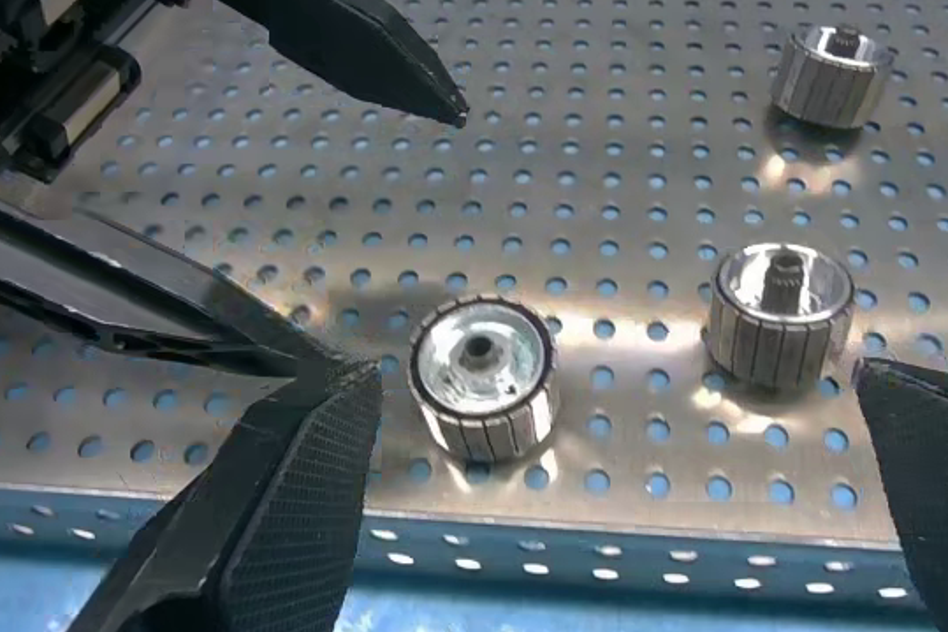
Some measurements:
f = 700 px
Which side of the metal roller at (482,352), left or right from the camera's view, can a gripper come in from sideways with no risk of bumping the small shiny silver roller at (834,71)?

left

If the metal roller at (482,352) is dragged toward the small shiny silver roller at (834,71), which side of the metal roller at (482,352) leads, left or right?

right

